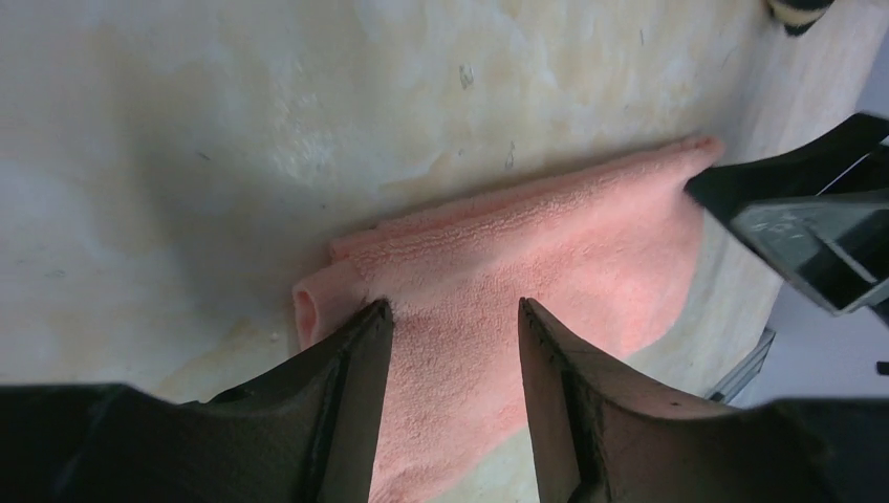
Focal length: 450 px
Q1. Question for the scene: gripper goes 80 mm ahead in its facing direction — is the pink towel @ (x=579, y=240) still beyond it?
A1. No

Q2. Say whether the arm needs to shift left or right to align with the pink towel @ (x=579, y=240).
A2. Right

